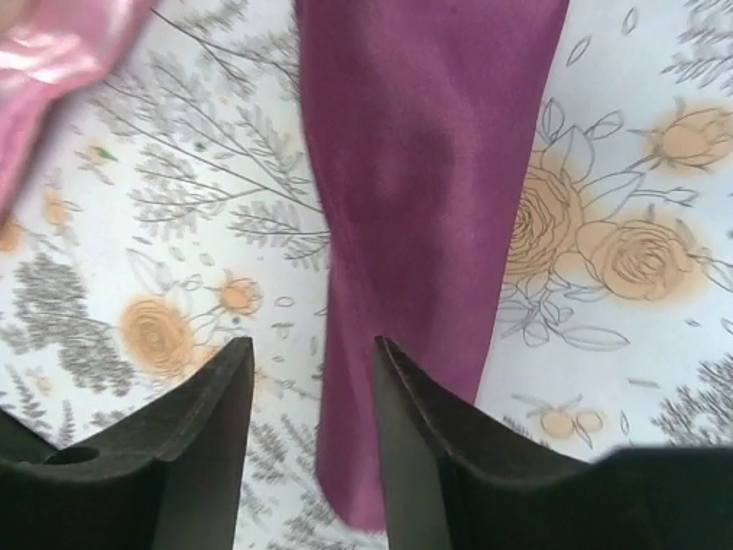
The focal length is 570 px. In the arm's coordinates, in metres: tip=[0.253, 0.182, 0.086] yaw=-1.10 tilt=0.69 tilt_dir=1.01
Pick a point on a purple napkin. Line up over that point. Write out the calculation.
Purple napkin: pixel (430, 20)
Going straight down, the gripper lands at: (368, 296)
Gap right in the image ≈ 0.016 m
Gap up in the image ≈ 0.084 m
Image right, in the arm's axes = (cos(yaw), sin(yaw)) = (cos(-1.10), sin(-1.10)) = (0.454, -0.891)
Image up, in the arm's axes = (-sin(yaw), cos(yaw)) = (0.891, 0.454)
Move = gap right × image right + gap up × image up = 0.016 × (0.454, -0.891) + 0.084 × (0.891, 0.454) = (0.082, 0.024) m
Target = tip + move = (0.253, 0.182) + (0.082, 0.024) = (0.335, 0.206) m
Length of the move = √(0.082² + 0.024²) = 0.085 m
Lined up before moving (within 0.02 m)? 0.085 ≥ 0.02, so no
